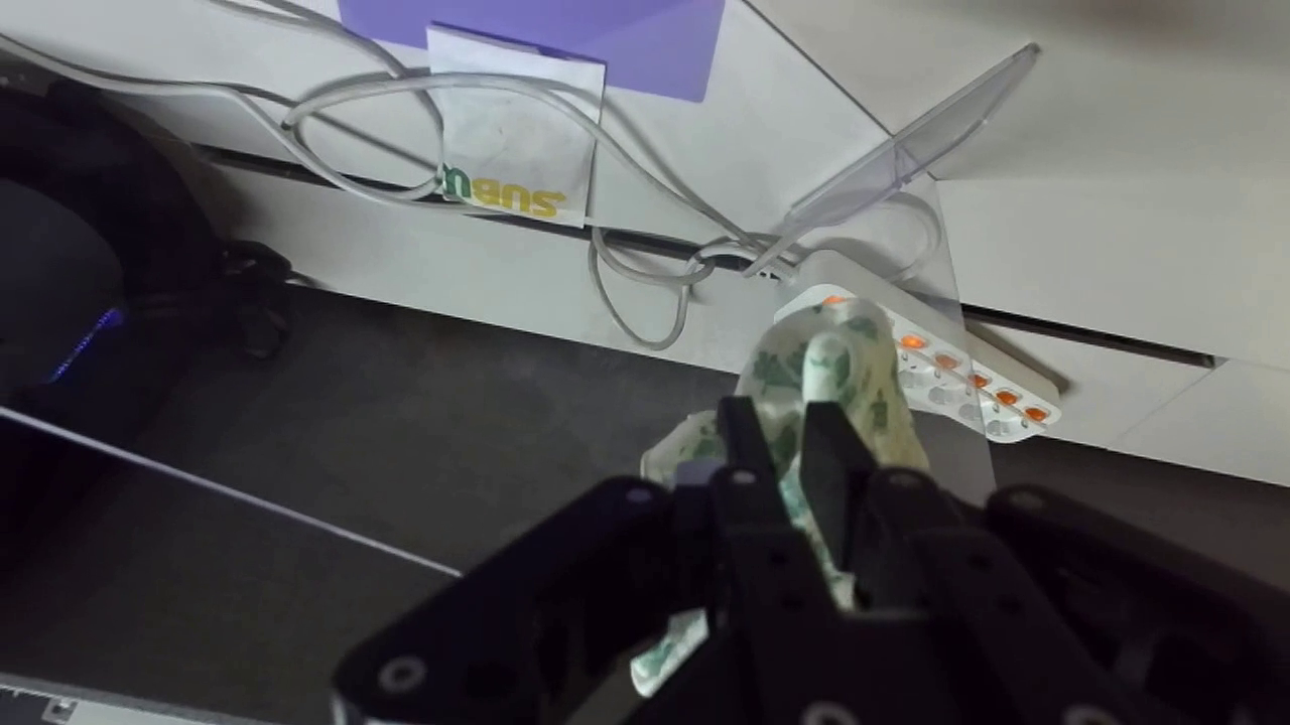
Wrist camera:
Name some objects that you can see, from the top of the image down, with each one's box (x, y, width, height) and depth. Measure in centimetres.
- white Subway napkin: [427, 26, 178, 201]; 58.0 cm
- white cable: [0, 34, 482, 180]; 58.7 cm
- clear plastic box: [777, 43, 263, 197]; 52.2 cm
- white cable: [744, 191, 199, 91]; 57.4 cm

